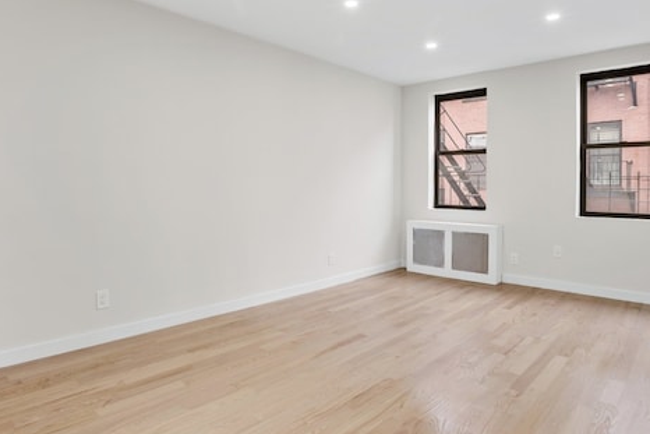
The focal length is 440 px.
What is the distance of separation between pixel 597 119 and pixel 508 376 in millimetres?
3233

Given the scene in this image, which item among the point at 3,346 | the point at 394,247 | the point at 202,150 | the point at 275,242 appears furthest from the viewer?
the point at 394,247

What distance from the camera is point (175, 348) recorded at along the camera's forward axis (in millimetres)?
3080

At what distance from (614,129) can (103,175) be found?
15.7ft

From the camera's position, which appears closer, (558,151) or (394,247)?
(558,151)

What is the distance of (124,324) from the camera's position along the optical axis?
3.26 meters

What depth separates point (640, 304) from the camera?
4.18 metres

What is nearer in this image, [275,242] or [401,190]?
[275,242]

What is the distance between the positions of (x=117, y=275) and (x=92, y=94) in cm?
130

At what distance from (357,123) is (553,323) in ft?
9.65

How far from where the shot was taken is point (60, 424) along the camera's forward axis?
2.13 meters

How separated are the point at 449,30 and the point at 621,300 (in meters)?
3.11

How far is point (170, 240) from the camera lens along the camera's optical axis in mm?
3481

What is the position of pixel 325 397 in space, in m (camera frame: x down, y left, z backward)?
(0.96, 0.00, -2.41)

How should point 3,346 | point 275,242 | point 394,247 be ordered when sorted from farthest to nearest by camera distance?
1. point 394,247
2. point 275,242
3. point 3,346

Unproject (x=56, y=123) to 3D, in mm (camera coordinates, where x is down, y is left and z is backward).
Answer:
(-619, 1765, -2826)

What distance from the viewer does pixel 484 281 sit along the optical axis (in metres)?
5.08

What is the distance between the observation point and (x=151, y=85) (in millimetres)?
3285

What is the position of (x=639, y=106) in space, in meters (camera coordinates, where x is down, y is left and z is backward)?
(-1.11, -3.15, -4.28)

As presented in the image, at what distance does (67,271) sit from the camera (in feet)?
9.68

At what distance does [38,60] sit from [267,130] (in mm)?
1919

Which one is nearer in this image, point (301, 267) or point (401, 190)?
point (301, 267)

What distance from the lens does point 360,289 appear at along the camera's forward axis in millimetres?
4810
